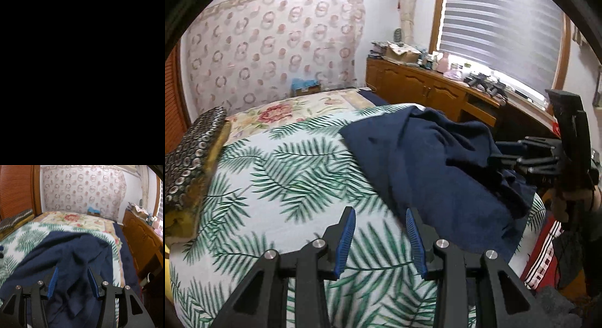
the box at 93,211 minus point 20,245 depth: 1.510 m
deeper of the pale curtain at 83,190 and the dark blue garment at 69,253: The pale curtain
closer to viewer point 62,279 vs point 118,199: Point 62,279
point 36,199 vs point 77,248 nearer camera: Point 77,248
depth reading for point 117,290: 0.069 m
